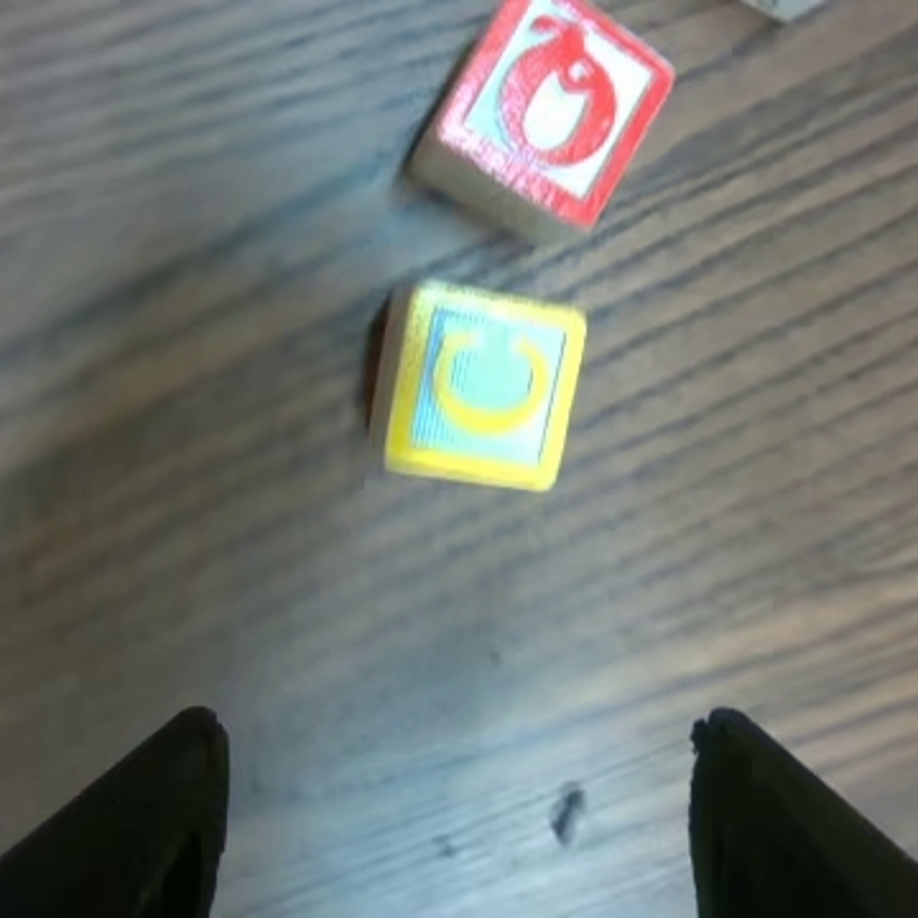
**how to center the jaws on the block at x=483, y=348? left or right, up or down, how much**
0.006 metres to the right, 0.030 metres up.

**What is the depth gap between the gripper fingertips and the block at x=483, y=348, along the approach direction only?**
0.056 metres.

